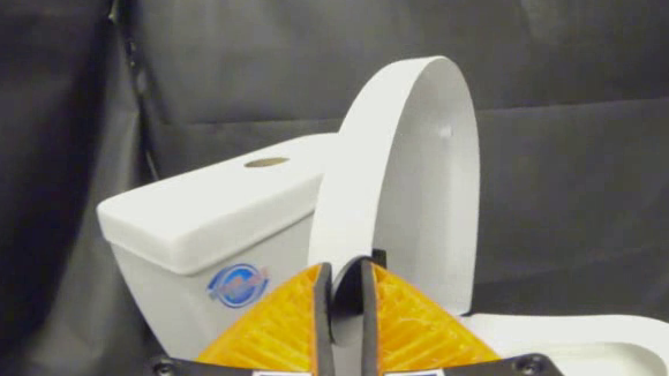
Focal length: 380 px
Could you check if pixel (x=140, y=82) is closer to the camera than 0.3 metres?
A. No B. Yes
A. No
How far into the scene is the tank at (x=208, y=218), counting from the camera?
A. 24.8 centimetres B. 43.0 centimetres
A. 24.8 centimetres
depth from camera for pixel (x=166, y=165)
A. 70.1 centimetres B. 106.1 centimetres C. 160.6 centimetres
A. 70.1 centimetres
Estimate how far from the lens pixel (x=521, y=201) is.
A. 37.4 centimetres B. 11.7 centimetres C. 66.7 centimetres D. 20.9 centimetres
C. 66.7 centimetres
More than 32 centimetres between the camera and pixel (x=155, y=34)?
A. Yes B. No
A. Yes
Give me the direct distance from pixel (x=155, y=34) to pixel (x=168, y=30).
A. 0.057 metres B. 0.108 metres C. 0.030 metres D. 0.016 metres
C. 0.030 metres
